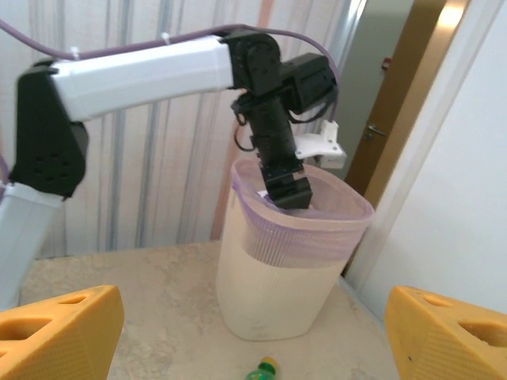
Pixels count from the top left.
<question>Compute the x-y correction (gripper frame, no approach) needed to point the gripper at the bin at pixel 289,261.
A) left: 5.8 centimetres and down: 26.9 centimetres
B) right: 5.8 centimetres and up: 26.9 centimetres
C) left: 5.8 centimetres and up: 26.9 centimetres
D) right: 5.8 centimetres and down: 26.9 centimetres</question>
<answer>D)</answer>
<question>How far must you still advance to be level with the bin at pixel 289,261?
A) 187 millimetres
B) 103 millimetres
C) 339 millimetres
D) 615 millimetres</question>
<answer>C)</answer>
